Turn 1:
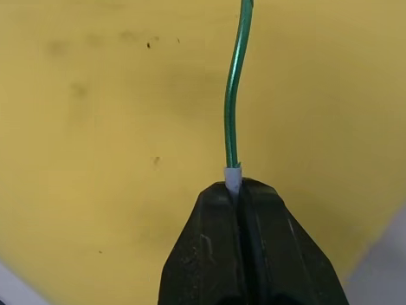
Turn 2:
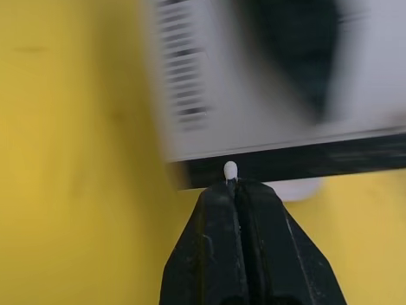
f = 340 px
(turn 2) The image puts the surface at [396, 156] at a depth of 10.2 centimeters.
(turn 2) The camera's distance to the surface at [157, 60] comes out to 13.0 centimeters.
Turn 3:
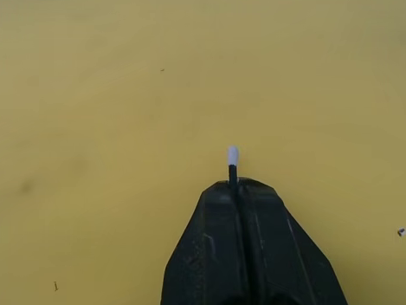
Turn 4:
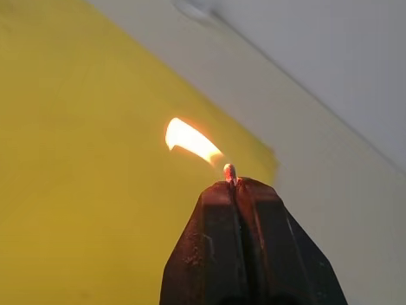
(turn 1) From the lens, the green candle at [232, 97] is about 9.5 centimeters away.
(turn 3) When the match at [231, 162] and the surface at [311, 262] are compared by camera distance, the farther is the match at [231, 162].
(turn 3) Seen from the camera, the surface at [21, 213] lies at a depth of 10.7 centimeters.
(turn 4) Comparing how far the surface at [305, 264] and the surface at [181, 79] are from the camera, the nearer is the surface at [305, 264].
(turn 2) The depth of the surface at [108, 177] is 15.2 centimeters.
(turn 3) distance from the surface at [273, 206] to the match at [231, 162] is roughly 3.8 centimeters
